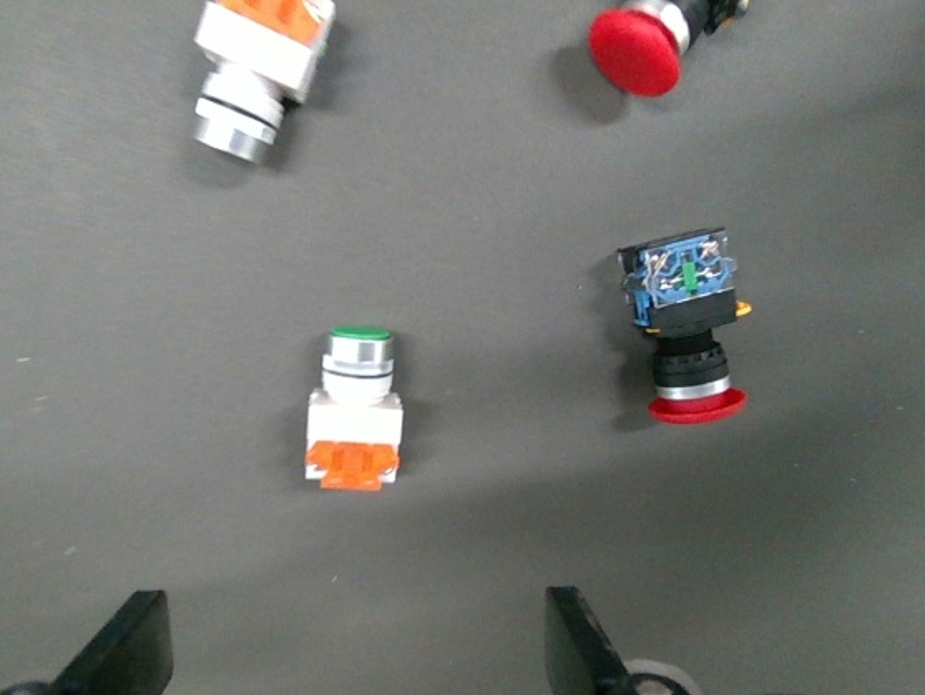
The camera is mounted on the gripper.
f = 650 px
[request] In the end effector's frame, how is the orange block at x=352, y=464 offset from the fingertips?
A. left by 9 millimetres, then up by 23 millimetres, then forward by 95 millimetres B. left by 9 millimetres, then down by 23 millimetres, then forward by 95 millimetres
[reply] A
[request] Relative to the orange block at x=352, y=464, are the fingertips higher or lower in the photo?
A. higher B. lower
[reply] B
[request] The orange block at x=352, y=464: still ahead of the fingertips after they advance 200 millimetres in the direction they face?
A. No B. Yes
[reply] A
